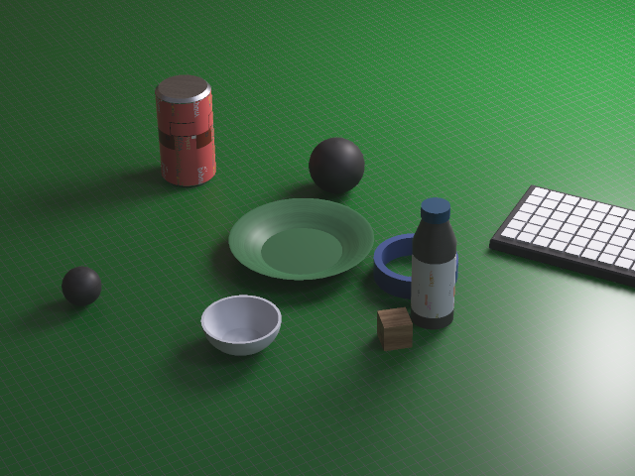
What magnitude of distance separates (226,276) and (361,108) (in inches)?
15.85

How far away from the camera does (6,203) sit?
74.38 inches

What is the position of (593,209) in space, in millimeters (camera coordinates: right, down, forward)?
(318, -33, 1831)

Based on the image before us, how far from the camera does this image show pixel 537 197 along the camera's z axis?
185.3 centimetres

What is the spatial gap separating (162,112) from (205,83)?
62 mm

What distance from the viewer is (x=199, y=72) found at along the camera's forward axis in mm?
2152

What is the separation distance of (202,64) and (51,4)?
0.304m

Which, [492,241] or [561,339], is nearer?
[561,339]

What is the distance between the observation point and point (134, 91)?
2.112 m

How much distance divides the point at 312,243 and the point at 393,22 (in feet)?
1.879

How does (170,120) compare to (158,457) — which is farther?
(170,120)

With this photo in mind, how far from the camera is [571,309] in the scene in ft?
5.580

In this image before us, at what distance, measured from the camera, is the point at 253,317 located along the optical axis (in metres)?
1.678

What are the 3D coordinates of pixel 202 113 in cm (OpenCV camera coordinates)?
(-13.4, -14.6, 186.3)

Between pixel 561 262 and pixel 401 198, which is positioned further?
pixel 401 198

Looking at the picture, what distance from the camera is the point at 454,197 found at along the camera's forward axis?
1.886 m

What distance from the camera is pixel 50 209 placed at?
1877mm
